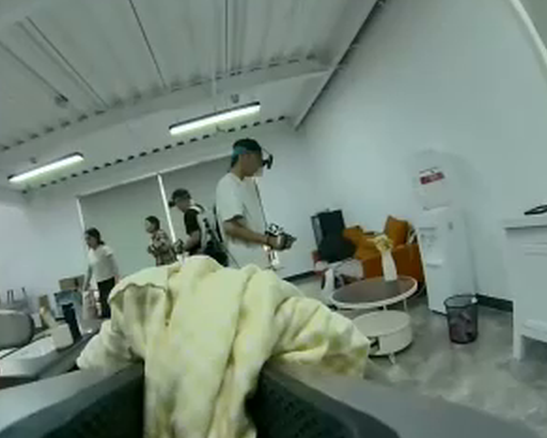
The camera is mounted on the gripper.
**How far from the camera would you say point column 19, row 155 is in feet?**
8.6 feet.

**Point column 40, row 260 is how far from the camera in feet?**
13.0 feet.

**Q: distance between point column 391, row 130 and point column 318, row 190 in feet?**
6.9 feet.

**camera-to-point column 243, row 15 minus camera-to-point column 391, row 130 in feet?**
-2.0 feet.

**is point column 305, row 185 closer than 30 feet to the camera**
Yes.

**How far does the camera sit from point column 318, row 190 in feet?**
16.0 feet.

